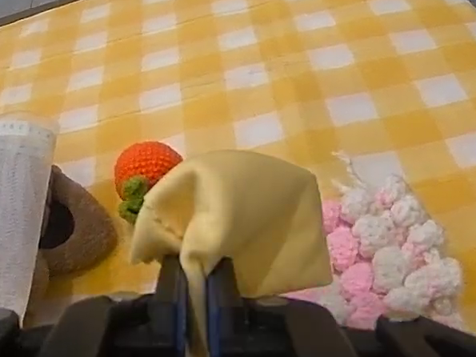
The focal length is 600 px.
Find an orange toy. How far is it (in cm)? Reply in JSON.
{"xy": [143, 162], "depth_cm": 33.4}
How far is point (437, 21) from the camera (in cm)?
42.0
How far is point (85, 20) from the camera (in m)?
0.545
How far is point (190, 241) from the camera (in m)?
0.130
